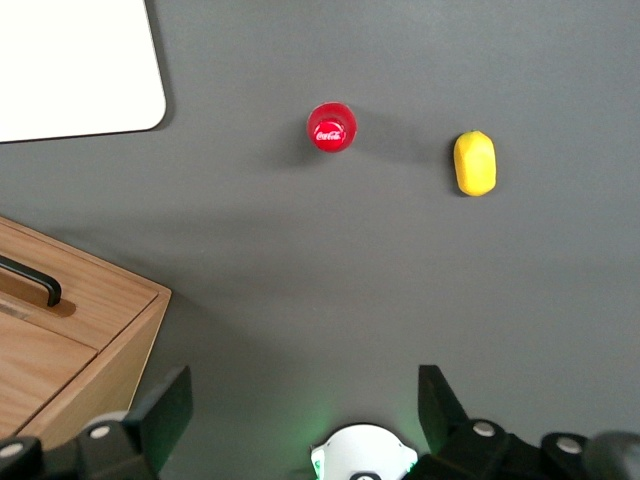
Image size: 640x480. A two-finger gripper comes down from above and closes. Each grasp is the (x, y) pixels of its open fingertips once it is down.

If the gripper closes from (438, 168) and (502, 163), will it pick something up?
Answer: Yes

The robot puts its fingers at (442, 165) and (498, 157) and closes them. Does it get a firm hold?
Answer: Yes

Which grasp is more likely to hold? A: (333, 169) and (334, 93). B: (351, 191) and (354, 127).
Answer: A

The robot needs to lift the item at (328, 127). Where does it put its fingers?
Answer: [[300, 118], [363, 137]]

